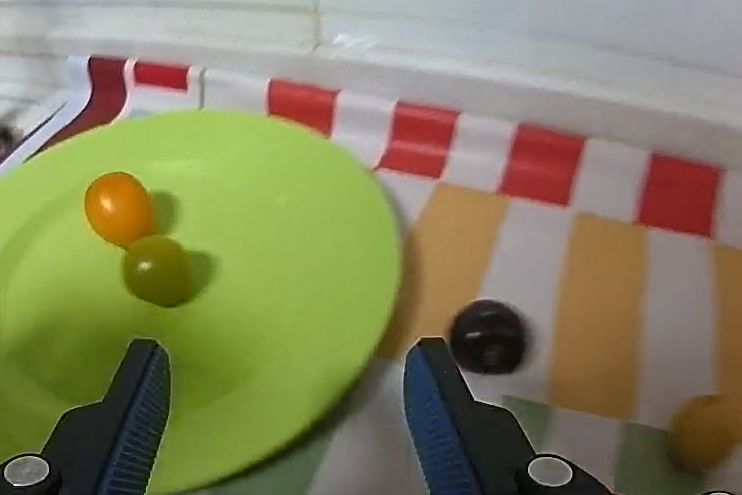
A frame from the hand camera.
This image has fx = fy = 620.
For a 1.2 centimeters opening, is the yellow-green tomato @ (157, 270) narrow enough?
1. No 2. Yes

1

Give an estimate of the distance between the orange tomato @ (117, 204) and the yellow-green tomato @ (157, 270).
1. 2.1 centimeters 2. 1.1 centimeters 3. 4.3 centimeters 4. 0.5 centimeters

3

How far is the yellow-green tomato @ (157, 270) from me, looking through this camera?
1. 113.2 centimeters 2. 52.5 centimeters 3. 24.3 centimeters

3

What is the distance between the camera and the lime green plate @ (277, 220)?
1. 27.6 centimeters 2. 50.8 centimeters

1

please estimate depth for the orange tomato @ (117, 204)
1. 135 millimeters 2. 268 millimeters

2

